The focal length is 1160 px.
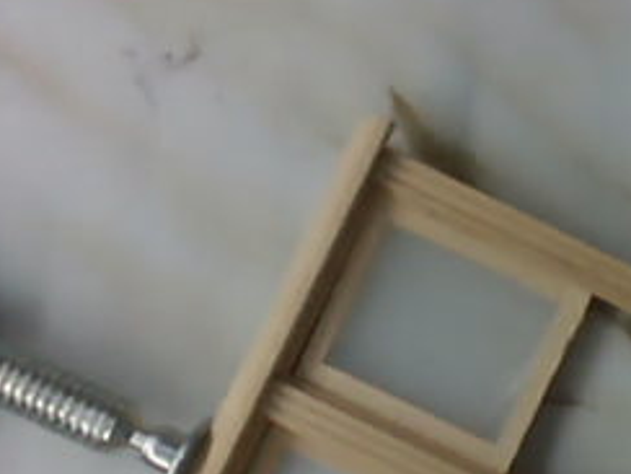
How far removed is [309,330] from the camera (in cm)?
29.6

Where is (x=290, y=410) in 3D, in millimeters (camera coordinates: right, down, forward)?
(-6, 43, 295)

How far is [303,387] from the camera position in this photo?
0.296 m

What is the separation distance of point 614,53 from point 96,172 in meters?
0.137

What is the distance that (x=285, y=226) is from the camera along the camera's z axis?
310 mm

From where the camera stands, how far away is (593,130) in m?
0.292

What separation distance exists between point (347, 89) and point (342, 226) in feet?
0.132

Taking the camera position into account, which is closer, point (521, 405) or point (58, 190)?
point (521, 405)

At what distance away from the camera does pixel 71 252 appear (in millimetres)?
322

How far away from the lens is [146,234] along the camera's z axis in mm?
318

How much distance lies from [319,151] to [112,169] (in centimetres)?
5.4

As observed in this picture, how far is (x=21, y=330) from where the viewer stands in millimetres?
325

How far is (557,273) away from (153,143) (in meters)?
0.110

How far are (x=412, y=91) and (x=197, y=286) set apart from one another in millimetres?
75

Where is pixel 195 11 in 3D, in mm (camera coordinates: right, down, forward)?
(-30, -57, 315)

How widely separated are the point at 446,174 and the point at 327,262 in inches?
1.55

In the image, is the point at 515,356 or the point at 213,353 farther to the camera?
the point at 213,353

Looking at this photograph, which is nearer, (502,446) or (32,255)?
(502,446)

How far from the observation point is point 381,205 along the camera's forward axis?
0.292m

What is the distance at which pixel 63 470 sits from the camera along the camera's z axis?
323 millimetres

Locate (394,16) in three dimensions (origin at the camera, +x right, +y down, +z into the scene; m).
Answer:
(0.020, -0.056, 0.304)
